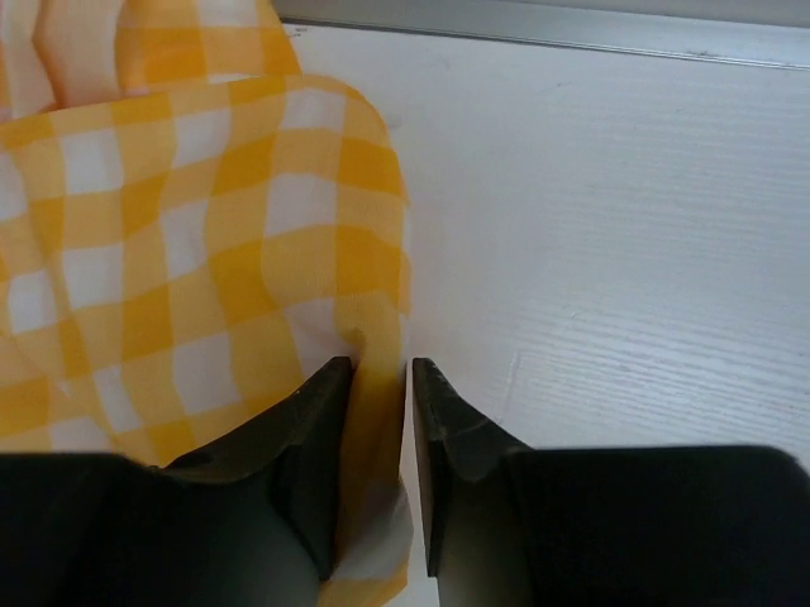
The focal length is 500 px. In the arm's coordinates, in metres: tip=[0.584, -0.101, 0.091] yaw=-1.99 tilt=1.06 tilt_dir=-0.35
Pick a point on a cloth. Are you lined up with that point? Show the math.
Cloth: pixel (165, 254)
Where the gripper would land if lowered vertically: (392, 365)
Offset right in the image ≈ -0.095 m
Offset up in the image ≈ 0.047 m
Image right, in the arm's axes = (cos(yaw), sin(yaw)) = (cos(-1.99), sin(-1.99)) = (-0.407, -0.913)
Image up, in the arm's axes = (-sin(yaw), cos(yaw)) = (0.913, -0.407)
Move = offset right * image right + offset up * image up = -0.095 * (-0.407, -0.913) + 0.047 * (0.913, -0.407) = (0.082, 0.068) m
New position = tip + move = (0.584, -0.101) + (0.082, 0.068) = (0.666, -0.033) m
Distance to move = sqrt(0.082^2 + 0.068^2) = 0.107 m
Lined up (within 0.02 m)? 0.107 >= 0.02, so no
